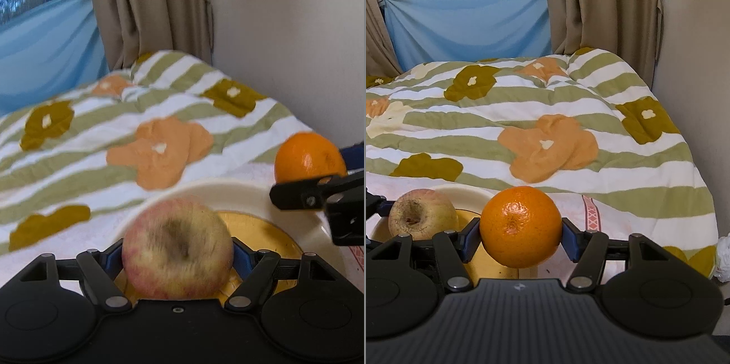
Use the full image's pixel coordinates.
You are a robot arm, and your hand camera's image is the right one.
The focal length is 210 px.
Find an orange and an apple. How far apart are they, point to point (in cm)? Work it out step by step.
Orange: at (520, 226), depth ≈ 11.3 cm
Apple: at (422, 214), depth ≈ 17.7 cm
Difference across the image ≈ 9.1 cm
Depth difference = 17.7 - 11.3 = 6.4 cm
Straight-line distance = sqrt(difference across the image^2 + depth difference^2) = sqrt(9.1^2 + 6.4^2) = 11.1 cm
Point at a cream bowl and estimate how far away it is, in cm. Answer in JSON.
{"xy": [471, 193], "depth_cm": 23.0}
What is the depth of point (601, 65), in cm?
76.0
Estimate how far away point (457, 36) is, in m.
1.141
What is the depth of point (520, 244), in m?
0.111
